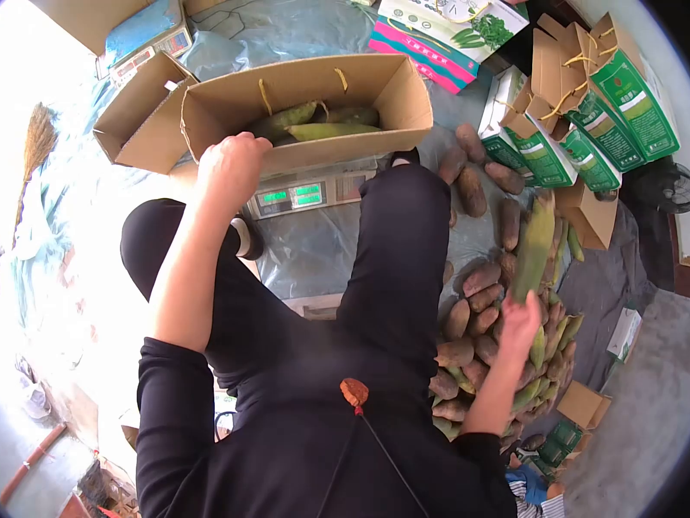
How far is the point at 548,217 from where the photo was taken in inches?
14.55

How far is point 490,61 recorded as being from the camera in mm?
705

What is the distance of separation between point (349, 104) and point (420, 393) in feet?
1.980

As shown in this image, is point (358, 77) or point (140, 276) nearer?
point (140, 276)

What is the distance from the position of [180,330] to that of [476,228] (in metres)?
0.842

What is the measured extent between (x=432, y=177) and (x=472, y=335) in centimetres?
68.5

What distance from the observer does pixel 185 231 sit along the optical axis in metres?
0.233

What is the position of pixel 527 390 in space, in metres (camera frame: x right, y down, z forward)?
(0.620, 0.435, 0.649)

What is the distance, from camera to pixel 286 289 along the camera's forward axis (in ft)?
2.384

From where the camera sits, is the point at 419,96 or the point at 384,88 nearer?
the point at 419,96

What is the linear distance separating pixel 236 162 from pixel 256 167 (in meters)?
0.024

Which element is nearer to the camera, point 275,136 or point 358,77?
point 358,77

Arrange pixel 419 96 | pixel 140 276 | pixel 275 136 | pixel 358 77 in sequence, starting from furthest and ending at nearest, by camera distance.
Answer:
pixel 275 136 → pixel 358 77 → pixel 419 96 → pixel 140 276

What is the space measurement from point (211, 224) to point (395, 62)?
388mm

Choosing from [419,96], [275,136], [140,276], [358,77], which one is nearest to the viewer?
[140,276]

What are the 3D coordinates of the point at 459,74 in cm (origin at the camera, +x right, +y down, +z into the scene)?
(36.1, -55.4, 60.3)

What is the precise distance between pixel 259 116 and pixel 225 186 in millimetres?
328

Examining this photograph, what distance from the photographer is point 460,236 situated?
0.785 metres

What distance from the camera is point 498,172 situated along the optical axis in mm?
707

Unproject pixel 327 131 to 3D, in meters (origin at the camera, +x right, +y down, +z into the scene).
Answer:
(-0.028, -0.230, 0.437)

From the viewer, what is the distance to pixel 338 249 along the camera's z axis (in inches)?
28.93

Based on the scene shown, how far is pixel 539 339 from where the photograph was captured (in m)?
0.653

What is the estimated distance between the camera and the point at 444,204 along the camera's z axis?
0.309 meters
